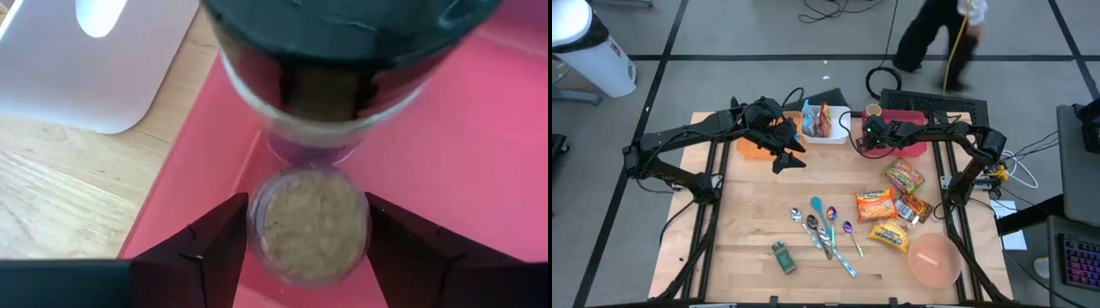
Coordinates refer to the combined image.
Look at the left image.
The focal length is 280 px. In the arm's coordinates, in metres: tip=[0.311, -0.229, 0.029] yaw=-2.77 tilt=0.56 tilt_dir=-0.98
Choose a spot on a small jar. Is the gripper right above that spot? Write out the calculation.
Small jar: pixel (310, 224)
Where the gripper would land: (301, 202)
Error right in the picture ≈ 0.004 m
Error up in the picture ≈ -0.007 m
Picture right, in the arm's axes = (cos(yaw), sin(yaw)) = (cos(-2.77), sin(-2.77)) = (-0.932, -0.363)
Picture up, in the arm's axes = (-sin(yaw), cos(yaw)) = (0.363, -0.932)
Move = error right × picture right + error up × picture up = 0.004 × (-0.932, -0.363) + (-0.007) × (0.363, -0.932) = (-0.006, 0.005) m
Target = tip + move = (0.311, -0.229) + (-0.006, 0.005) = (0.305, -0.224) m
Distance to move = √((-0.006)² + 0.005²) = 0.008 m
Lined up (within 0.02 m)? 0.008 < 0.02, so yes
